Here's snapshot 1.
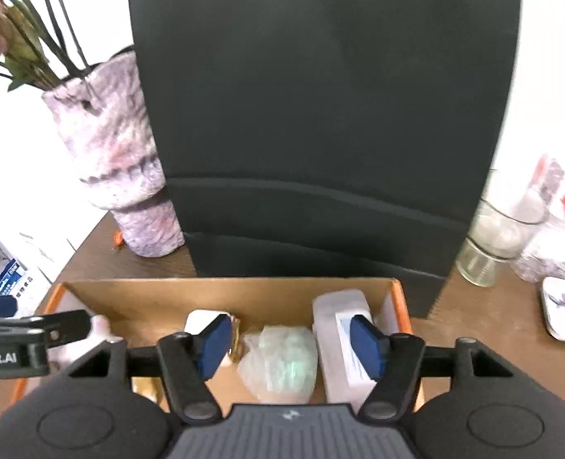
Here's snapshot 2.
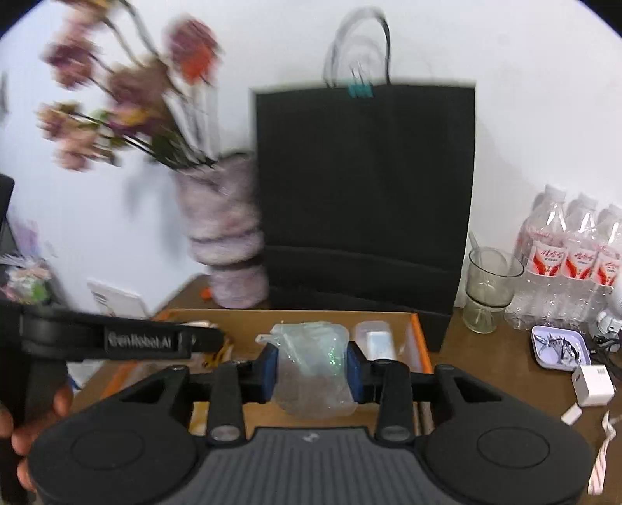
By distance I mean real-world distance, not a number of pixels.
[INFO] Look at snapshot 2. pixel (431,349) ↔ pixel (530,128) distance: 34 centimeters
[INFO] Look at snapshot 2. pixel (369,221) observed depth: 31 centimeters
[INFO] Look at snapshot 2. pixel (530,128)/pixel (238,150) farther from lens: pixel (238,150)
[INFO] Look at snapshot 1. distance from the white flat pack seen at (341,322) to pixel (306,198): 10 centimeters
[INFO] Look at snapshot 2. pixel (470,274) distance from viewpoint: 36 centimeters
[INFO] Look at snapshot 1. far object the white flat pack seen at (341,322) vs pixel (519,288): pixel (519,288)
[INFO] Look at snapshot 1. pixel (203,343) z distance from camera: 9 centimeters
